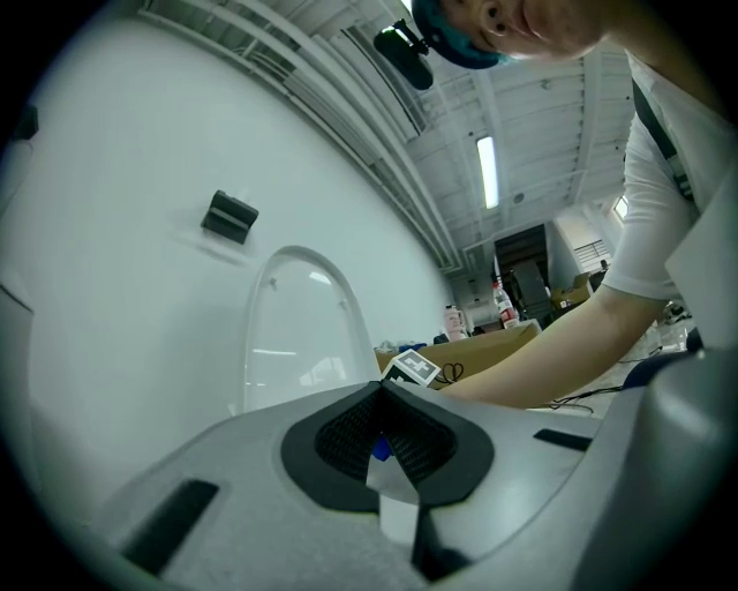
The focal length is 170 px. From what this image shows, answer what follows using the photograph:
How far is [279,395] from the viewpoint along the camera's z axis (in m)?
0.31

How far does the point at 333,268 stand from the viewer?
2.087 feet

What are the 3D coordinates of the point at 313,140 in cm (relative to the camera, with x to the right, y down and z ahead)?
(-50.9, -129.5, 112.1)

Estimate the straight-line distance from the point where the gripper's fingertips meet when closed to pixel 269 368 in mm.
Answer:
334

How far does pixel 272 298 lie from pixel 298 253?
193mm

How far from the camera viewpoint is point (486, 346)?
599 millimetres

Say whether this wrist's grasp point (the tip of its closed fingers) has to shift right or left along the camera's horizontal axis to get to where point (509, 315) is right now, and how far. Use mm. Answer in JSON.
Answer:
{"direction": "right", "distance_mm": 565}

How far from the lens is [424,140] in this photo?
1.65 meters

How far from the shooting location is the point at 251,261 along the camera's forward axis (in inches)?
21.66

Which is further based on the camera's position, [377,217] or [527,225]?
[527,225]

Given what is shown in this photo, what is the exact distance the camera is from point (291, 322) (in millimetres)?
426

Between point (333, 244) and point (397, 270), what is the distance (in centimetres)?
84.9

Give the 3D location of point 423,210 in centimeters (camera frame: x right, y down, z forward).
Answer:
(70.3, -121.0, 228.5)

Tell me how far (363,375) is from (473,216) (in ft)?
11.16

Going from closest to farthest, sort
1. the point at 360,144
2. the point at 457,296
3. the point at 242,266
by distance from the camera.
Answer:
the point at 242,266 → the point at 360,144 → the point at 457,296

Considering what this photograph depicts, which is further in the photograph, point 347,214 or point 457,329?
point 347,214

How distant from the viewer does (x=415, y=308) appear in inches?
70.65

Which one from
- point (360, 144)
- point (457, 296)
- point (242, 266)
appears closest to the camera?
point (242, 266)

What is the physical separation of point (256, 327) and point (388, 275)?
1.22 metres

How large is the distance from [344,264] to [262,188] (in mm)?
588

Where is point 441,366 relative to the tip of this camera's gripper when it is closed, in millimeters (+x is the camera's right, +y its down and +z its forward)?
(278, 250, 580)

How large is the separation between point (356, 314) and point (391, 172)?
6.414ft

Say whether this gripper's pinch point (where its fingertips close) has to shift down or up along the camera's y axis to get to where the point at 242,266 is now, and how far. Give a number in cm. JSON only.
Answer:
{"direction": "up", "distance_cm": 15.6}

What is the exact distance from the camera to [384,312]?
1.25m

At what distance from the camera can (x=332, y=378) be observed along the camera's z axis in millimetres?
442

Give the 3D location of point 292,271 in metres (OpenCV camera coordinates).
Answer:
(-0.250, -0.073, 0.501)

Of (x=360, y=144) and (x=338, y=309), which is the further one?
(x=360, y=144)
